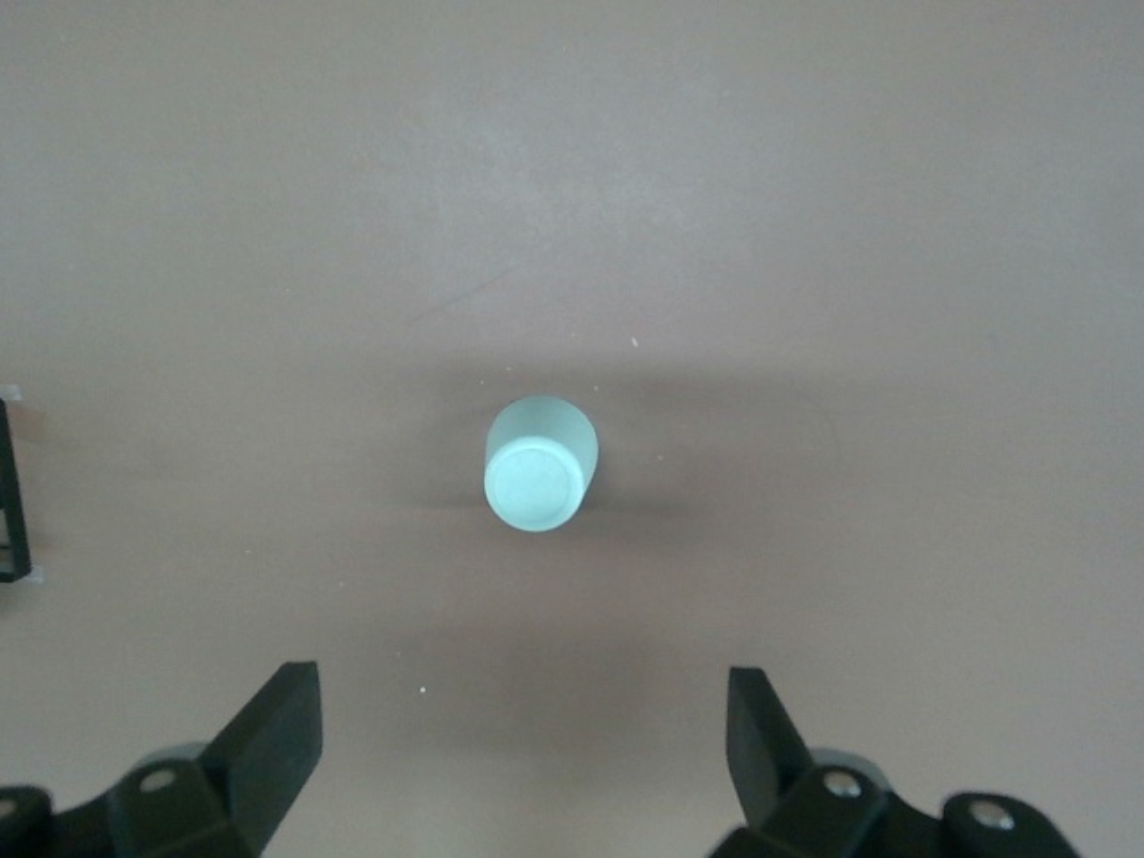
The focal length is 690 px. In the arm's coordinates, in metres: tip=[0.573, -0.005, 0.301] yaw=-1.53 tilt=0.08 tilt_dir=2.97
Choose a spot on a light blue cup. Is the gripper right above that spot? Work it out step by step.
Light blue cup: pixel (542, 451)
Going straight down, the gripper lands at: (559, 459)
Gap right in the picture ≈ -0.010 m
Gap up in the picture ≈ 0.004 m
Picture right, in the arm's axes = (cos(yaw), sin(yaw)) = (cos(-1.53), sin(-1.53)) = (0.041, -0.999)
Picture up, in the arm's axes = (-sin(yaw), cos(yaw)) = (0.999, 0.041)
Move = gap right × picture right + gap up × picture up = -0.010 × (0.041, -0.999) + 0.004 × (0.999, 0.041) = (0.004, 0.010) m
Target = tip + move = (0.573, -0.005) + (0.004, 0.010) = (0.577, 0.005) m
Distance to move = √(0.004² + 0.010²) = 0.011 m
Lined up (within 0.02 m)? 0.011 < 0.02, so yes
